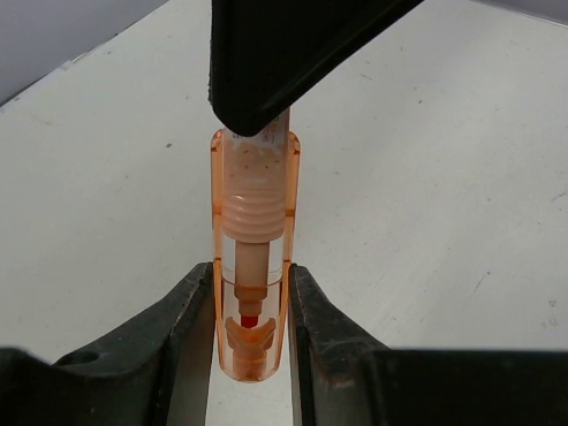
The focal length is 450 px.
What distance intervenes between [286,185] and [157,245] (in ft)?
0.97

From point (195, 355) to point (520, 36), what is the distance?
55.6 cm

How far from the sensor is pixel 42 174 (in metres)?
0.47

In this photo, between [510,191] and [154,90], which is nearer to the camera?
[510,191]

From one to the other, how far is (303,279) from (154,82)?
47.7cm

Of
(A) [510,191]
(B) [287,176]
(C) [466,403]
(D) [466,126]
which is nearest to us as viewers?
(C) [466,403]

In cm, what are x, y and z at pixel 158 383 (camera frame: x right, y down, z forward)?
(-2.1, 2.8, 7.3)

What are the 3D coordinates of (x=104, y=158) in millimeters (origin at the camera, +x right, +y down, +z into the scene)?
(-192, -58, 476)

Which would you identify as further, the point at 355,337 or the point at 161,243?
the point at 161,243

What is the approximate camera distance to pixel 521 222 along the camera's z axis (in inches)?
15.06

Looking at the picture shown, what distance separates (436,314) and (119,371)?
31.9cm

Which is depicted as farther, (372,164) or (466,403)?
(372,164)

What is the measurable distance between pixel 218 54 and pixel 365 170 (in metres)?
0.34

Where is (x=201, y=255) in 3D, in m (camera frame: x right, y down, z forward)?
(-0.073, 0.037, 0.396)

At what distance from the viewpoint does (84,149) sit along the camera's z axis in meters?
0.49

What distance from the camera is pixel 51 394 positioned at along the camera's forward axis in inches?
1.71

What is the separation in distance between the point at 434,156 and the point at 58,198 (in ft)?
1.23

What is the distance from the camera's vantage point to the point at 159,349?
0.257 ft

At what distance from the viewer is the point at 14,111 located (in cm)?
53.9

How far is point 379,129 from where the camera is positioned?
0.46 metres

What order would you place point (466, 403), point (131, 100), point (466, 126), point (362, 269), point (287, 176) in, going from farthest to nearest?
point (131, 100), point (466, 126), point (362, 269), point (287, 176), point (466, 403)

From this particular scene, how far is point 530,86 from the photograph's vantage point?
1.550ft

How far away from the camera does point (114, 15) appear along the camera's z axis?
2.083ft
